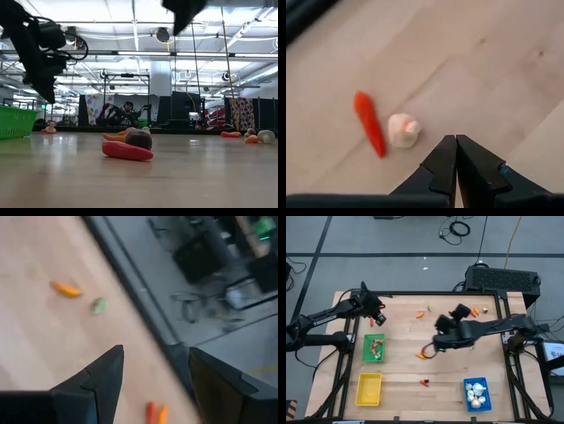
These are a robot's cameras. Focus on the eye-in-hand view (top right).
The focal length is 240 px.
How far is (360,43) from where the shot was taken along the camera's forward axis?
218 millimetres

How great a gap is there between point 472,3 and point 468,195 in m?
0.181

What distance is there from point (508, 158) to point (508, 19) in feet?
0.397

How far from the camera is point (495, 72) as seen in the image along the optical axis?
19.9 centimetres

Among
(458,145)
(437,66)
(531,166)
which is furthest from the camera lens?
(437,66)

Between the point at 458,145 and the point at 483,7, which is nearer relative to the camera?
the point at 458,145

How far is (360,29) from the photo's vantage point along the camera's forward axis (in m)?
0.220

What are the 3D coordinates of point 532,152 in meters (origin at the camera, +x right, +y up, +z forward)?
(0.086, -0.039, 0.184)

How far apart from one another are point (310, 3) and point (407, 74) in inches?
4.26

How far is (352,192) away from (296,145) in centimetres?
6.5

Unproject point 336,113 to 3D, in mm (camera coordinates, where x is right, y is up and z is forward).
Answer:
(-77, -9, 208)

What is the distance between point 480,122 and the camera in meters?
0.193

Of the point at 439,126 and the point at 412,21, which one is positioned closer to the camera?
the point at 439,126

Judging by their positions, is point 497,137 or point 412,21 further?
point 412,21

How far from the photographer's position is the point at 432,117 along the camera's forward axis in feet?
0.649

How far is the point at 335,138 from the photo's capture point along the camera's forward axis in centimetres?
20.4

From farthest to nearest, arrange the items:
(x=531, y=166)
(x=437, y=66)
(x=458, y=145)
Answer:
1. (x=437, y=66)
2. (x=531, y=166)
3. (x=458, y=145)

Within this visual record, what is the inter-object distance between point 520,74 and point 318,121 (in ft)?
0.588

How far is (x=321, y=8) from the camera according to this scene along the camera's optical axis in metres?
0.223

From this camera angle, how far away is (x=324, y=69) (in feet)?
0.712

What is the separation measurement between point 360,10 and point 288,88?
97 millimetres

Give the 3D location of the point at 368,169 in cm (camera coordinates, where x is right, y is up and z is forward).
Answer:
(-4.7, -5.4, 19.6)

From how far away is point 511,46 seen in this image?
0.661 ft
